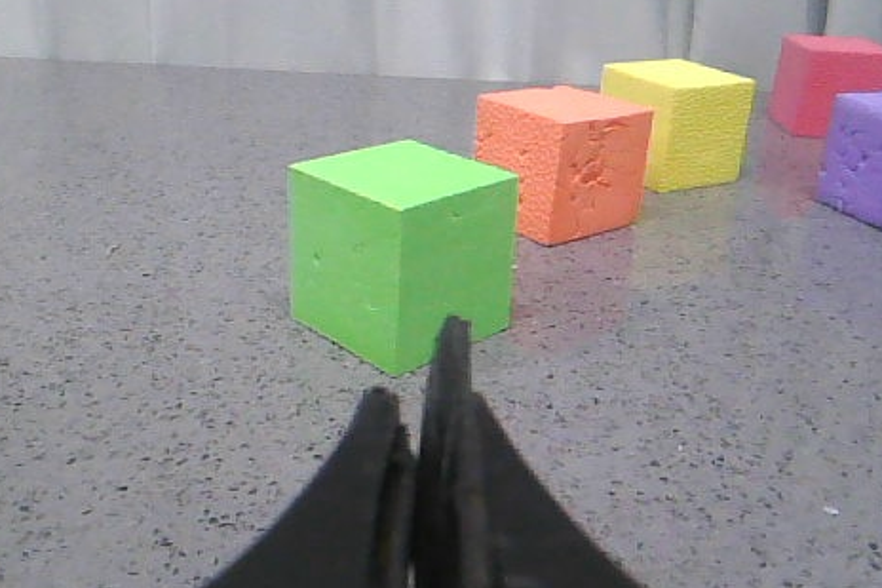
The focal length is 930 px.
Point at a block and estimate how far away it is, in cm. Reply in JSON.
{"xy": [403, 225], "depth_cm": 30.1}
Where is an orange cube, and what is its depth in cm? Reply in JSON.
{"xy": [573, 143], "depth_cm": 42.4}
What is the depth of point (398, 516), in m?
0.10
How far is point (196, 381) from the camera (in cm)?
31.2
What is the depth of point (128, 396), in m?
0.30
